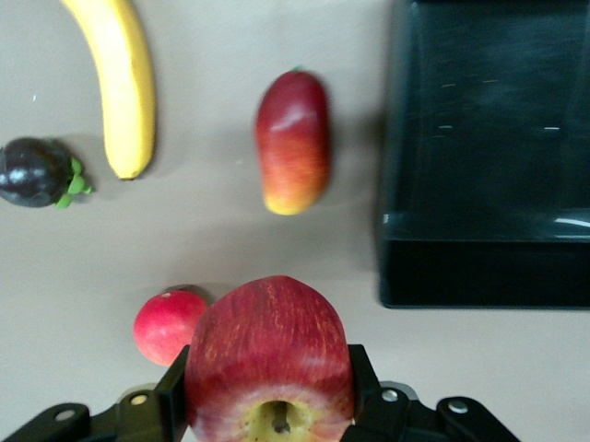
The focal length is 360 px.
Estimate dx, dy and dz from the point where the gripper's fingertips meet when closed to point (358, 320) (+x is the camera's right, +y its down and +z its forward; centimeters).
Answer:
(7.9, 4.8, 24.6)

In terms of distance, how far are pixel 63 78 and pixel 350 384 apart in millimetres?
345

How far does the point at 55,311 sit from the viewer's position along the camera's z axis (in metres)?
0.42

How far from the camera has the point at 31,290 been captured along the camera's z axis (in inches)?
16.16

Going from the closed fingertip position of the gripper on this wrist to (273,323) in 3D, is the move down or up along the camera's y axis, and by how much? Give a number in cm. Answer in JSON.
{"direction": "up", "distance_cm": 2.6}

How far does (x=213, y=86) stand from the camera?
1.014 feet

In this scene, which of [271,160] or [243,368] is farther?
[271,160]

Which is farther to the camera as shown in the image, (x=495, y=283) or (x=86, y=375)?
(x=86, y=375)

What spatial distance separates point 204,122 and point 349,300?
0.24 metres

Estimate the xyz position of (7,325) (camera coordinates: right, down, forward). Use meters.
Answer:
(-0.355, 0.123, 0.434)

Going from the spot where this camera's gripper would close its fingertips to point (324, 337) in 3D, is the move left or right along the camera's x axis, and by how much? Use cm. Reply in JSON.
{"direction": "right", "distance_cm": 2.0}

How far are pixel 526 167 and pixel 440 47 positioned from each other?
13.7cm

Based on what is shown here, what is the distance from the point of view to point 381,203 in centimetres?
31.7

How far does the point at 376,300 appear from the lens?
15.64 inches

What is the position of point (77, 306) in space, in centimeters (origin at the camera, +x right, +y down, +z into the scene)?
(-25.9, 9.6, 41.8)

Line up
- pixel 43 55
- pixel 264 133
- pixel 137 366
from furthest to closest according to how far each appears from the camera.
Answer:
pixel 137 366 → pixel 43 55 → pixel 264 133

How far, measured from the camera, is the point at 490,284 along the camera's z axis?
31.1 cm

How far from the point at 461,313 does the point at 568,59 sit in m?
0.26

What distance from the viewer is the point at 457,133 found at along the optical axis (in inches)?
12.46

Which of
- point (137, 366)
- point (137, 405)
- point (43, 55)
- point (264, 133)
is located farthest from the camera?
point (137, 366)

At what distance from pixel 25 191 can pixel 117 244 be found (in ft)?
0.33

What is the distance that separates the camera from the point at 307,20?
285 millimetres

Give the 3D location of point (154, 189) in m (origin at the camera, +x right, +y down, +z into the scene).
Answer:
(-0.142, -0.035, 0.352)

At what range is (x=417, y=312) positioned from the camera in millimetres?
402

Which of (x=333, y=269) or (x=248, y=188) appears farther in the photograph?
(x=333, y=269)

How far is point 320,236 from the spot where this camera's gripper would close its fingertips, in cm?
21.1
